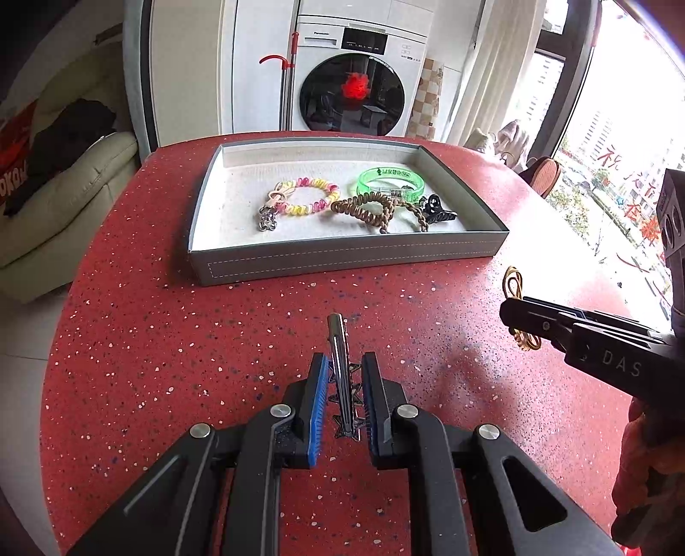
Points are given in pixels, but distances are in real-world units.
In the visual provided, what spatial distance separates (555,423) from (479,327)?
112 millimetres

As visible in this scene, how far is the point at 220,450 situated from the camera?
2.41 inches

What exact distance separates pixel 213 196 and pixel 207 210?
3.6 cm

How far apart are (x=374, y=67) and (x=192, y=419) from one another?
4.332 ft

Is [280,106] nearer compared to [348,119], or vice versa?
[280,106]

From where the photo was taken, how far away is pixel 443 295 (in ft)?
0.69

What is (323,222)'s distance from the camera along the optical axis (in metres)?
0.24

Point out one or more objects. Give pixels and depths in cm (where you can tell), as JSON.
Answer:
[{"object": "sofa", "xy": [64, 205]}, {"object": "grey tray", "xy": [343, 257], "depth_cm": 19.7}, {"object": "silver hair clip", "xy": [339, 368], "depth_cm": 11.2}, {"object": "green bangle", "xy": [392, 182]}, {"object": "pink-yellow coil bracelet", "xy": [306, 197]}, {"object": "washing machine", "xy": [355, 81], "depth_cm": 90.4}]

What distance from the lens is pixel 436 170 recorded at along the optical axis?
1.075 feet

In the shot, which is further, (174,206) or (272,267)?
(174,206)

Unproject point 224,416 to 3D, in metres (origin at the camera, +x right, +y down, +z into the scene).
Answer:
(-0.070, 0.072, 0.130)

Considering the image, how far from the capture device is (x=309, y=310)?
0.601ft

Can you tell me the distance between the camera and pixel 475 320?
7.82 inches

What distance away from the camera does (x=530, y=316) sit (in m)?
0.13

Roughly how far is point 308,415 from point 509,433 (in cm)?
15.6

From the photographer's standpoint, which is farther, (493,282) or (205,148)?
(205,148)

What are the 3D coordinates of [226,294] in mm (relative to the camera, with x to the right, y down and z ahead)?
(-88, 1, 181)

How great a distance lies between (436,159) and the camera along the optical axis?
321mm
